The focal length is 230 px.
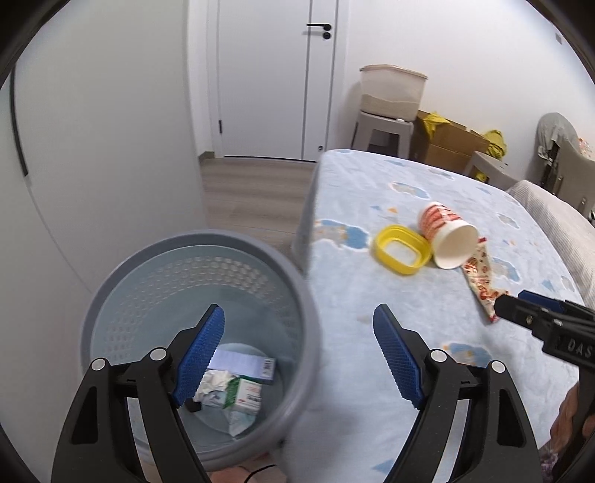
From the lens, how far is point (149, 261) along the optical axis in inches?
9.95

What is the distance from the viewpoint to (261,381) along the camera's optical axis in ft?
1.144

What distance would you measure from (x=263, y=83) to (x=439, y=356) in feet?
5.367

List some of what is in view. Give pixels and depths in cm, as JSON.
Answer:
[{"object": "bin", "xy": [123, 282], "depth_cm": 22.6}]

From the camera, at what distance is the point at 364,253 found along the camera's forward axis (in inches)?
10.90

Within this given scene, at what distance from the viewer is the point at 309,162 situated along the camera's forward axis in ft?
5.169

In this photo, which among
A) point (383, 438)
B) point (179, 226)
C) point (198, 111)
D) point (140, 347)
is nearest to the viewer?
point (383, 438)

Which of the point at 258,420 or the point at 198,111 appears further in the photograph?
the point at 198,111

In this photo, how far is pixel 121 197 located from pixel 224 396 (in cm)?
45.7

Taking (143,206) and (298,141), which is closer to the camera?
(143,206)

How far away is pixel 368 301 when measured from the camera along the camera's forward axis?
0.741 ft

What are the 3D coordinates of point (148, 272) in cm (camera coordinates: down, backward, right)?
(2.6, -25.6, -20.0)

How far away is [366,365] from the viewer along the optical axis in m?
0.177

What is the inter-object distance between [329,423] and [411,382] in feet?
0.376

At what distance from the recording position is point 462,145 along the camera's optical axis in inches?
35.64

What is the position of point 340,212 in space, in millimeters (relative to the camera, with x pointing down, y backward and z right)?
(-61, -336, 63)

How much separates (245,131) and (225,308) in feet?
4.924

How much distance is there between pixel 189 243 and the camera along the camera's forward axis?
27.0 cm
